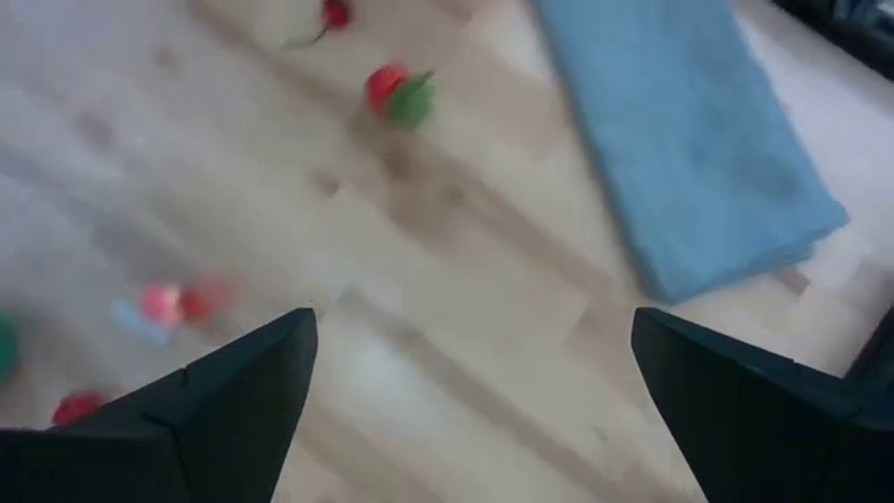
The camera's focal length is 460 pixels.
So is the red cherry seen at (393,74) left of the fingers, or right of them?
left
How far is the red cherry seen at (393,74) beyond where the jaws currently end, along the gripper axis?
0.199 m
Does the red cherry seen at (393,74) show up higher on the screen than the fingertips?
yes
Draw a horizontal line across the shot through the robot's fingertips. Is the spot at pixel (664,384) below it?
yes
